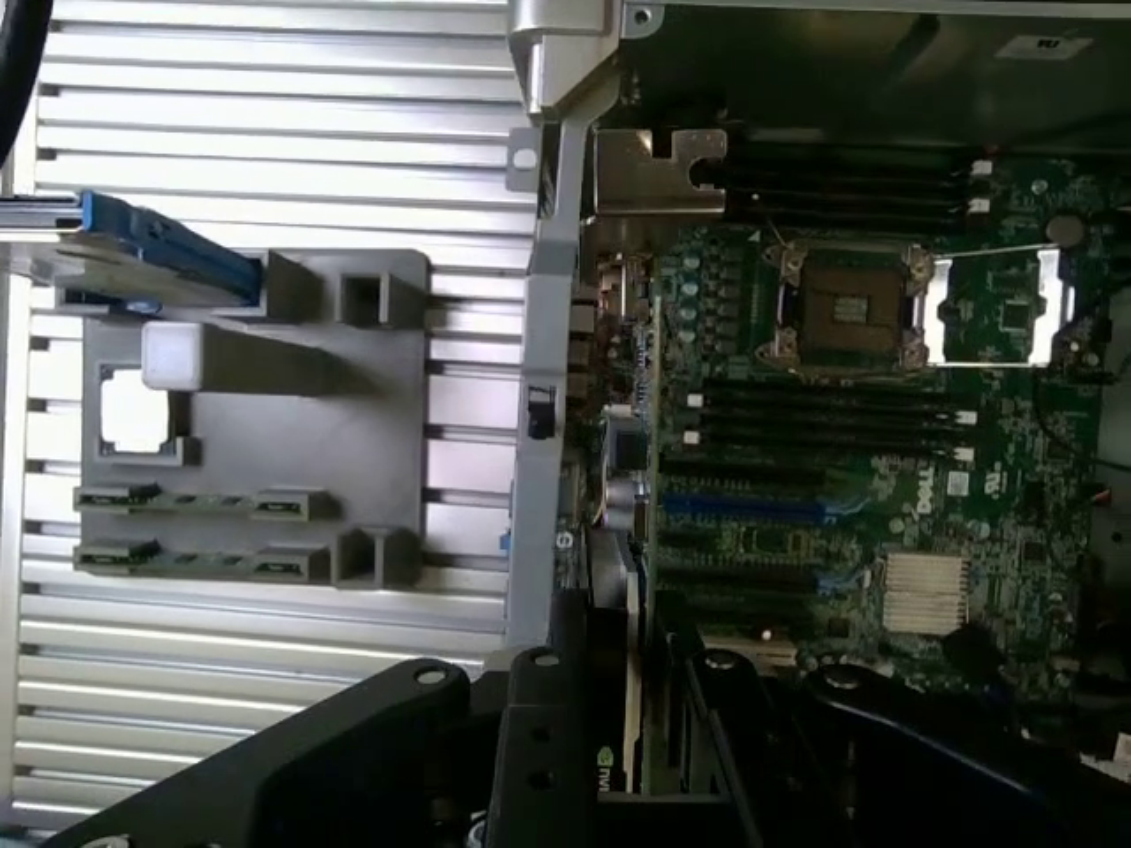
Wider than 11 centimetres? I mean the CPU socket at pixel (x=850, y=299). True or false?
false
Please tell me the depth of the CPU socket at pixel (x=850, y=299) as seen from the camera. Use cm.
roughly 39 centimetres
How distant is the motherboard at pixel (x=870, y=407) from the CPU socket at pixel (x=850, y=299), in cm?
roughly 6 centimetres
